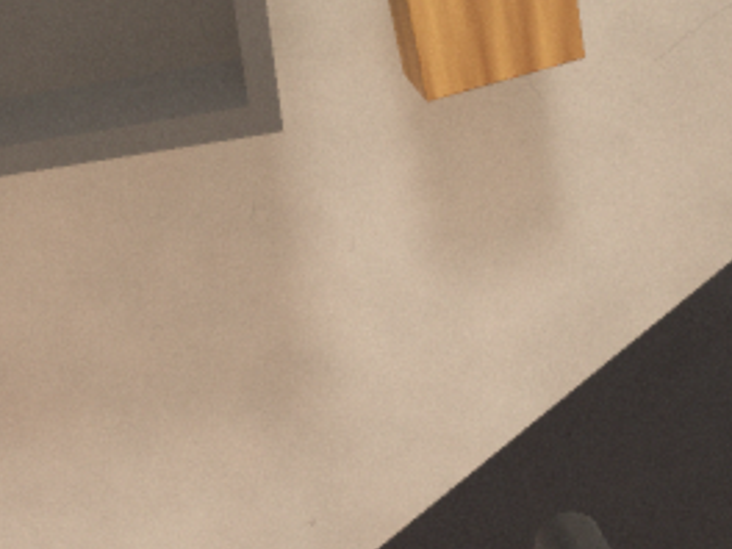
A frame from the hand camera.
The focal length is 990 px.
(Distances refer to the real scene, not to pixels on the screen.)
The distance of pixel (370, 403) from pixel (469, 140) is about 7.8cm.
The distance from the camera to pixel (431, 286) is 27.2cm.
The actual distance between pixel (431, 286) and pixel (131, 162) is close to 8.6cm.
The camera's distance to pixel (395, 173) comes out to 25.9cm.
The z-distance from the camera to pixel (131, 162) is 24.9cm.
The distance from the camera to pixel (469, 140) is 25.8cm.
